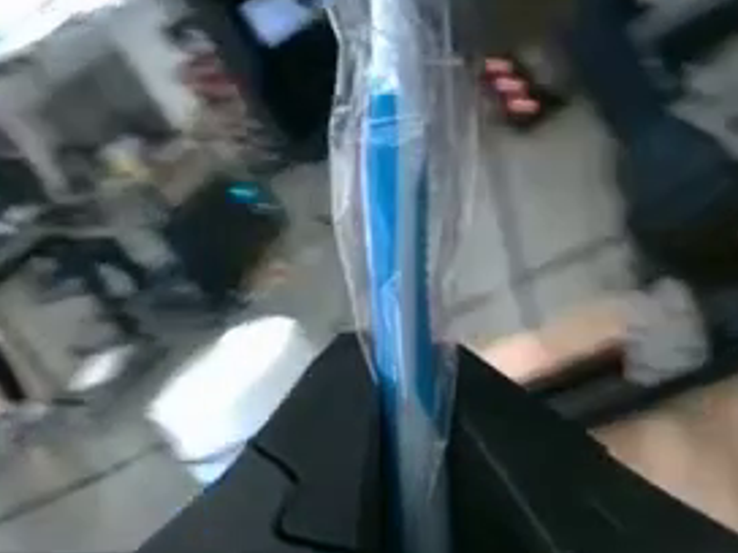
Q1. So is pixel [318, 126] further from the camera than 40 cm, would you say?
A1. No

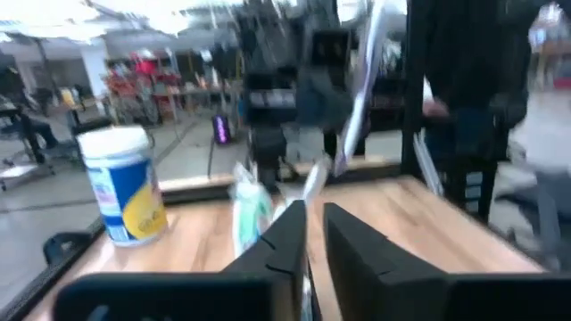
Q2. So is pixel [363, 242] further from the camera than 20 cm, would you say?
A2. No

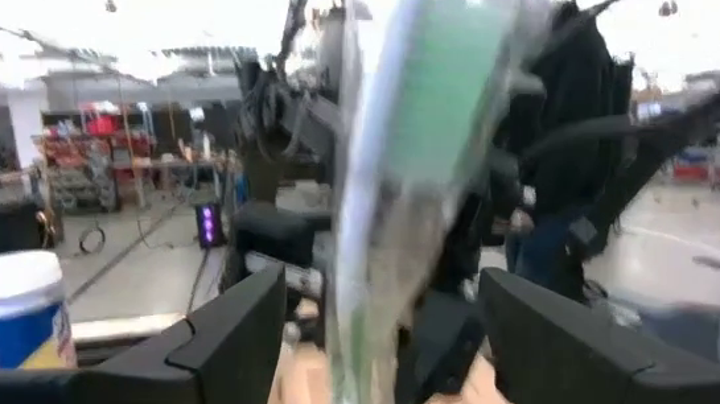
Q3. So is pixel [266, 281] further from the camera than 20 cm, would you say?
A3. No

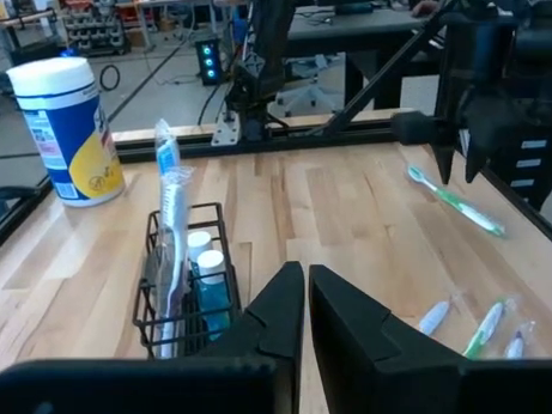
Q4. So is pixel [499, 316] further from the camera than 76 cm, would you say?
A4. No

